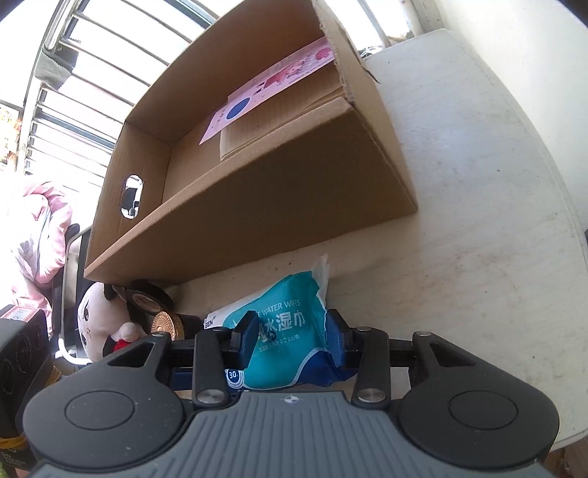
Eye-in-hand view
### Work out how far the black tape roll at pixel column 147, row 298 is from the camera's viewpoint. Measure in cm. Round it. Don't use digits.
Thirty-one centimetres.

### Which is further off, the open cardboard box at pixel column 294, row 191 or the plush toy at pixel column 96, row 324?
The plush toy.

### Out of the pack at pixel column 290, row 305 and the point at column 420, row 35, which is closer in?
The pack at pixel column 290, row 305.

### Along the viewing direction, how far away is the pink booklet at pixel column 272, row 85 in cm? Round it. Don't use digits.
Twenty-eight centimetres.

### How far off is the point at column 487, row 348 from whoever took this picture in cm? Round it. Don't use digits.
Thirteen centimetres.

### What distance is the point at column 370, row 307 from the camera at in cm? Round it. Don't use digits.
Eighteen centimetres.

